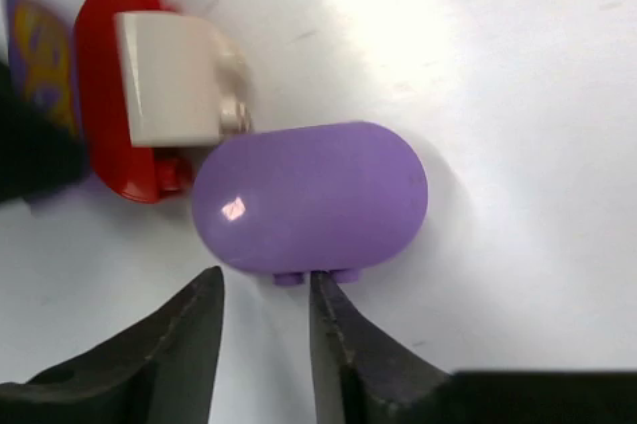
1. The purple lego located at [318, 199] is how far from the camera? Measure in cm. Answer in JSON.
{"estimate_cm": 13.1}
2. Would a 4.9 cm slot accommodate the purple lego located at [318, 199] widthwise? Answer in JSON.
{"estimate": true}
3. What size is the purple lego located at [318, 199] along its longest edge? Measure in cm. Answer in JSON.
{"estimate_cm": 6.1}
